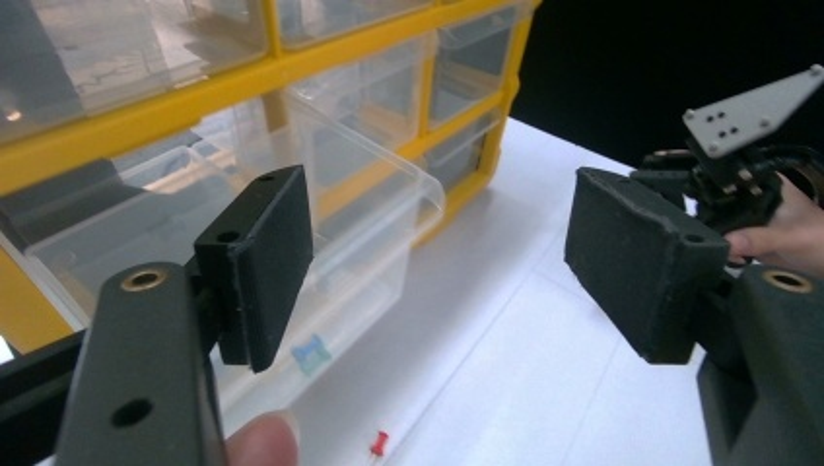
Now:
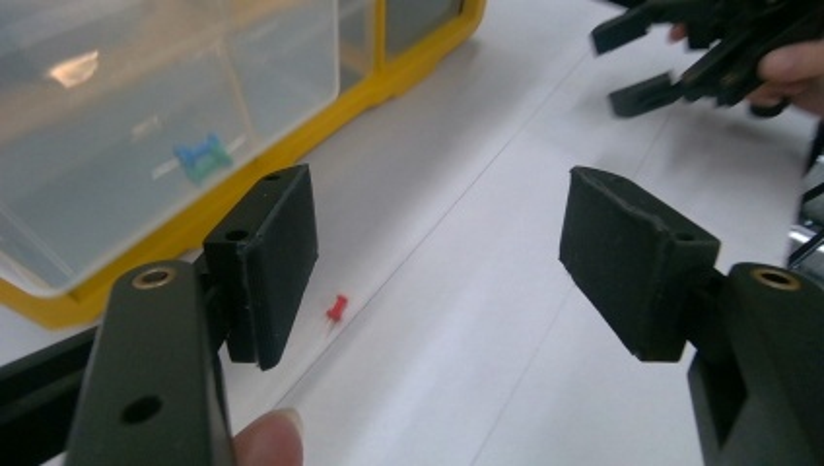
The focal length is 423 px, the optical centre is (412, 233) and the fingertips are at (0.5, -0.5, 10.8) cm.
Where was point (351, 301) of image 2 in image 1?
[391, 437]
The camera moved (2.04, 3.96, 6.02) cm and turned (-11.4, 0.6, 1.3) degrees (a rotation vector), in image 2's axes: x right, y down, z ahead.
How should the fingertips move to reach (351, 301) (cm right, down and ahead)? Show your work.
Same point in image 1: (391, 437)
Lens distortion: small
Corrected for the turn = (391, 437) rotated by (11.4, -0.6, -1.3) degrees = (392, 342)
Parallax in x = 392 - 351 = 41 px
Pixels from centre = 392 - 412 = -20 px
Depth = (focal length * move right - pixels from centre * move ahead) / parallax = (423 * 2.04 - (-20) * 6.02) / 41 = (862.92 - (-120.4)) / 41 = 983.32 / 41 = 24.0 cm
Right of the camera = (x - centre x) * depth / focal length = (351 - 412) * 24.0 / 423 = -3.5 cm
Down from the camera = (y - centre y) * depth / focal length = (301 - 233) * 24.0 / 423 = 3.9 cm
Offset = (right, down, depth) - fingertips = (-3.5, 3.9, 24.0) - (0.5, -0.5, 10.8) = (-4.0, 4.4, 13.2) cm
Between the fingers? no
